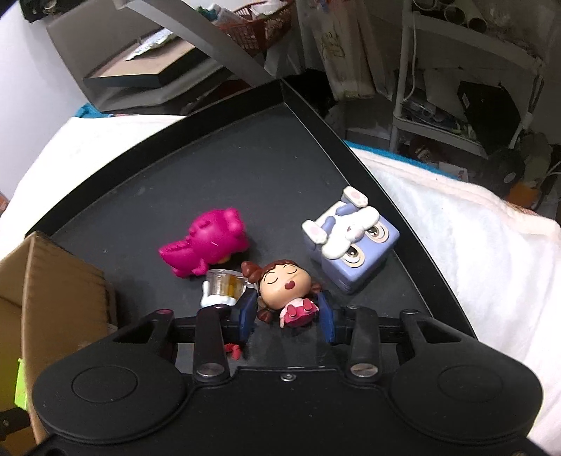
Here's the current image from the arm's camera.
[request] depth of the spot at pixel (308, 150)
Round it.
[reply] Roughly 24cm
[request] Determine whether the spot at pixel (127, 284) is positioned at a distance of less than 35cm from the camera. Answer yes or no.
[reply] Yes
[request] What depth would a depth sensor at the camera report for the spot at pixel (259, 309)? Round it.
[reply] Roughly 16cm
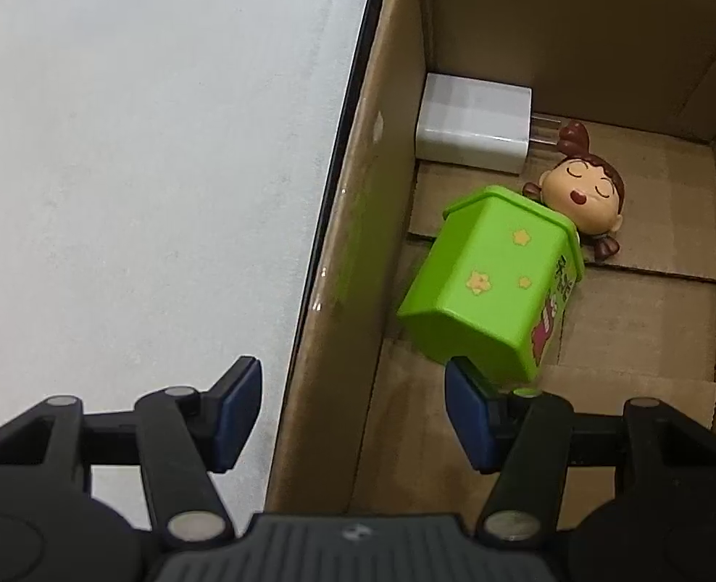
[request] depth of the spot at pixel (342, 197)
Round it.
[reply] Roughly 13cm
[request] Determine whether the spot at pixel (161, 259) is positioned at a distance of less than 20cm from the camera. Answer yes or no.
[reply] No
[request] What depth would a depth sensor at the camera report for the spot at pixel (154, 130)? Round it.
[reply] Roughly 27cm
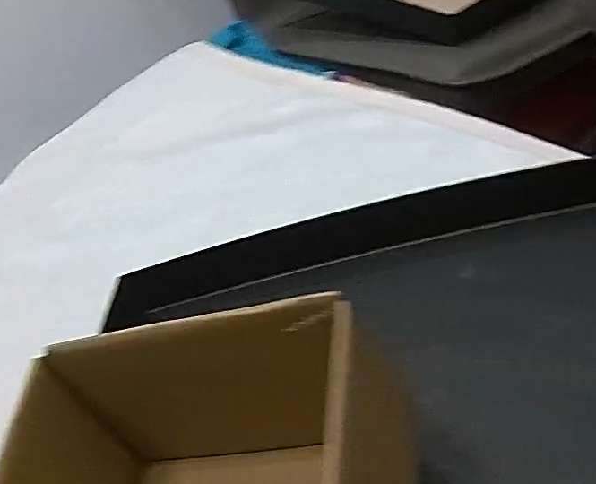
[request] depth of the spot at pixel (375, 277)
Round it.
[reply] Roughly 39cm
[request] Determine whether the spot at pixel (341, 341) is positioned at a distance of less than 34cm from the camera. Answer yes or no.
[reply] Yes
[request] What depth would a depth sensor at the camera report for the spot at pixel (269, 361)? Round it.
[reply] Roughly 27cm
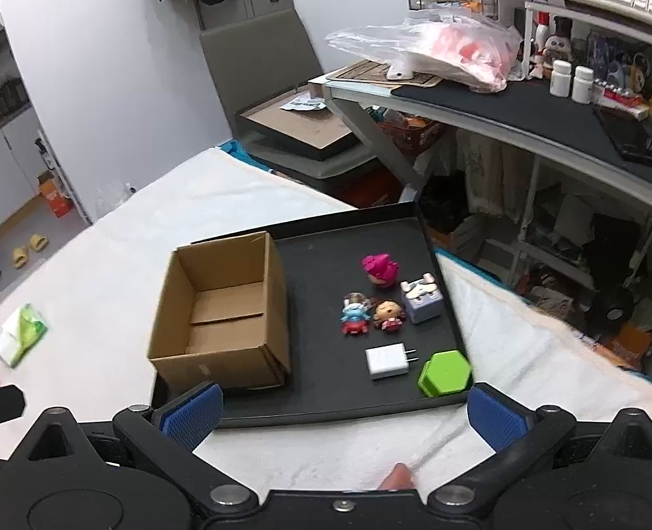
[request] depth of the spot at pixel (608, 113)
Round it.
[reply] Roughly 41cm
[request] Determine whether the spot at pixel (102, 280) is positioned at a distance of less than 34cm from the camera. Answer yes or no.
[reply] No
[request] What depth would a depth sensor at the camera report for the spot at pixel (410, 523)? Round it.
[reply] Roughly 5cm
